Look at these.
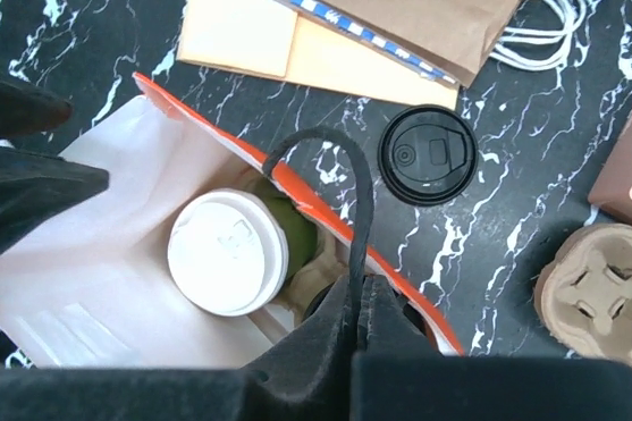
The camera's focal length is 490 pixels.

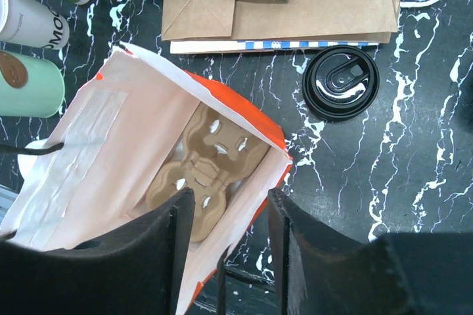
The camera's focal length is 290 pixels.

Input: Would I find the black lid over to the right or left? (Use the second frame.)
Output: right
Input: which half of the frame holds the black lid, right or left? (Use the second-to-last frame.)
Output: right
